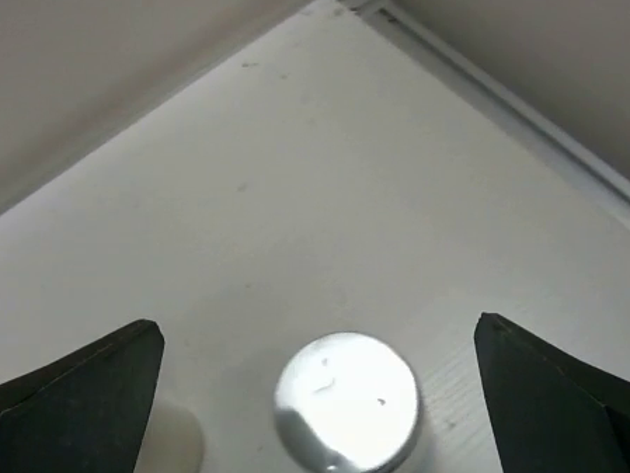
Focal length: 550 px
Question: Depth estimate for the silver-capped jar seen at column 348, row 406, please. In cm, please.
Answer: 20.8

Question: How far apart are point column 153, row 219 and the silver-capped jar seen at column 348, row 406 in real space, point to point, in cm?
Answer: 31.1

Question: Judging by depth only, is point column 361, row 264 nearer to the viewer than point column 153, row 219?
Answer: yes

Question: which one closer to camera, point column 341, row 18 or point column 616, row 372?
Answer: point column 616, row 372

